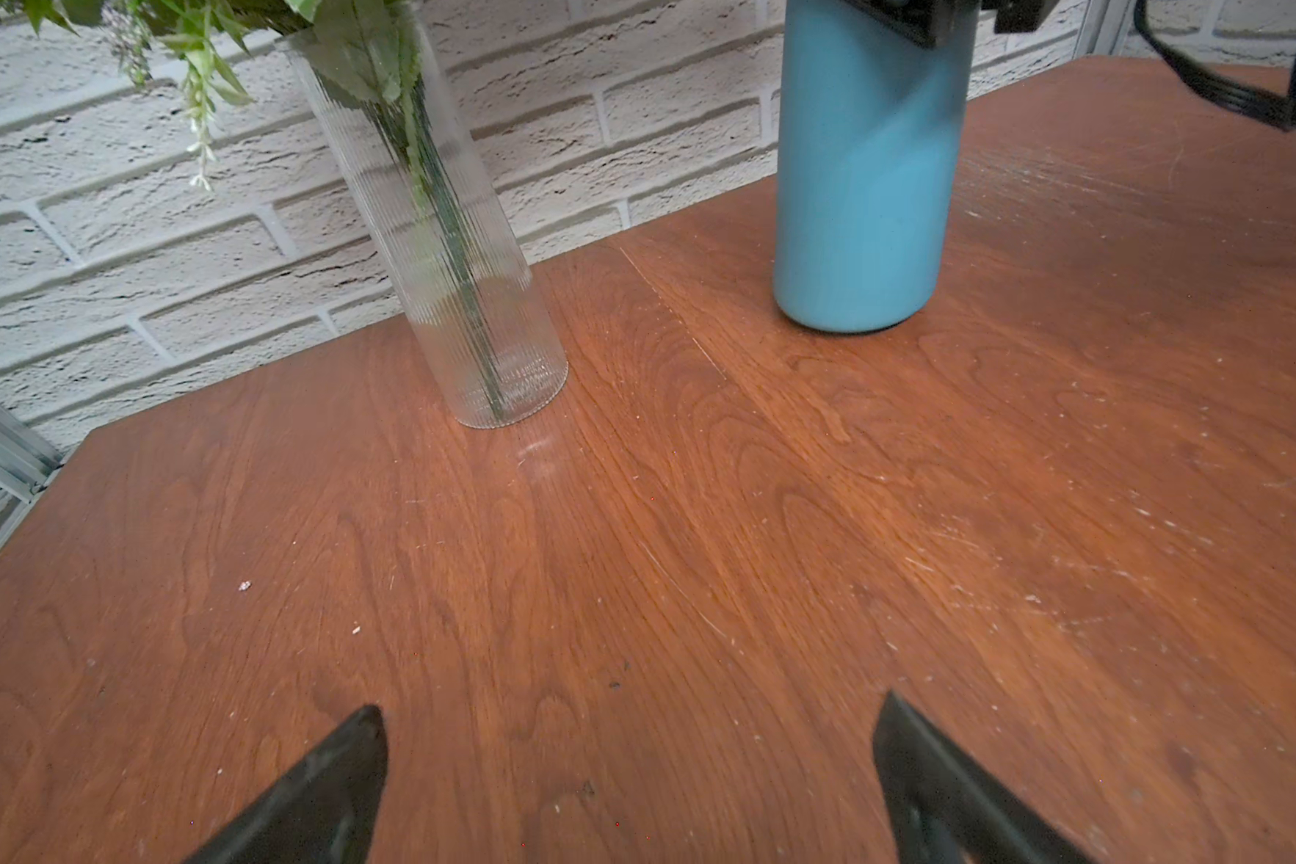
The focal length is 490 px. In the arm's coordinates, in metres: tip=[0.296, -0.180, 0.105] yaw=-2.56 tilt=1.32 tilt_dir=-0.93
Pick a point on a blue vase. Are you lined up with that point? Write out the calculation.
Blue vase: pixel (864, 189)
Where the gripper would land if lowered vertically: (696, 843)
Error right in the image ≈ 0.122 m
Error up in the image ≈ 0.236 m
Image right, in the arm's axes = (cos(yaw), sin(yaw)) = (cos(-2.56), sin(-2.56)) = (-0.836, -0.549)
Image up, in the arm's axes = (-sin(yaw), cos(yaw)) = (0.549, -0.836)
Move = error right × image right + error up × image up = 0.122 × (-0.836, -0.549) + 0.236 × (0.549, -0.836) = (0.028, -0.264) m
Target = tip + move = (0.296, -0.180) + (0.028, -0.264) = (0.324, -0.444) m
Distance to move = √(0.028² + (-0.264)²) = 0.265 m
Lined up (within 0.02 m)? 0.265 ≥ 0.02, so no
